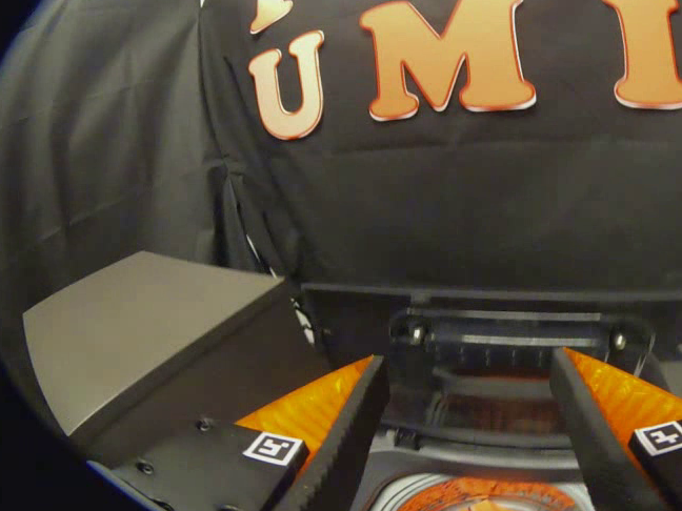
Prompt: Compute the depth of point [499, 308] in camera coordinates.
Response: 22.8 centimeters

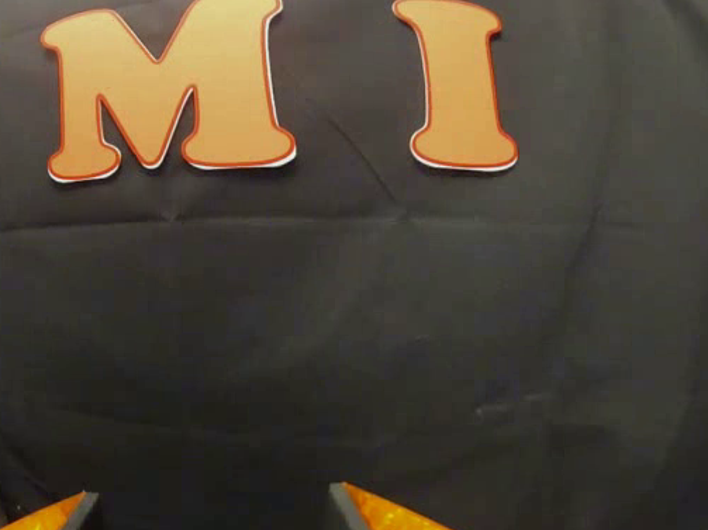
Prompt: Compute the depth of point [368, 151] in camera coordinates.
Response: 62.3 centimeters

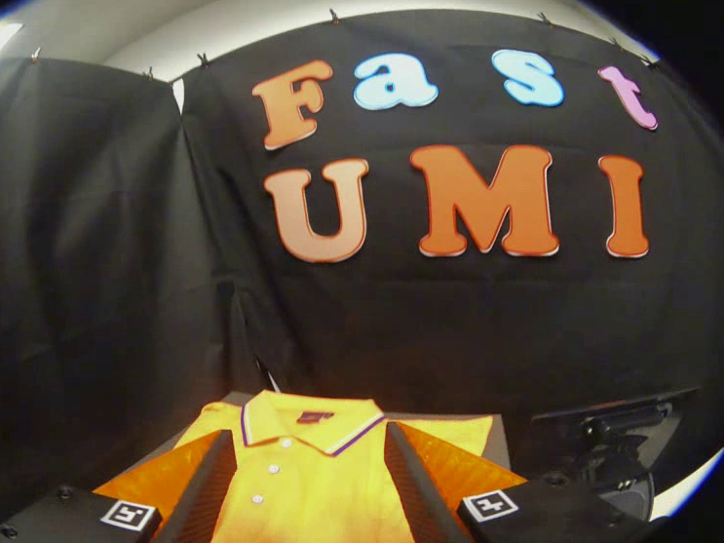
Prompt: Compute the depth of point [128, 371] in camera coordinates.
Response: 68.4 centimeters

